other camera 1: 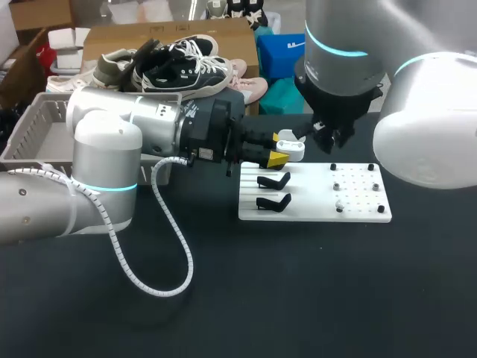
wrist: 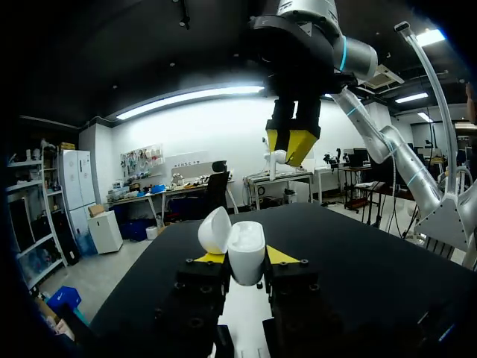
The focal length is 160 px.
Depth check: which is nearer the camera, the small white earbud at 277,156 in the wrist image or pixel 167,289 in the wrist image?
The small white earbud at 277,156 in the wrist image.

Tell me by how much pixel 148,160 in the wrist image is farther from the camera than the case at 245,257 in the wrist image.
Approximately 2.70 m.

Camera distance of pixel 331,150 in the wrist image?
Approximately 3.27 m.

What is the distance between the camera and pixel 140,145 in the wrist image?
Approximately 2.74 m.

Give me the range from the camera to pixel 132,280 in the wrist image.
Approximately 0.25 m.

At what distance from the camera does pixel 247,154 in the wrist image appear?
Approximately 3.06 m.

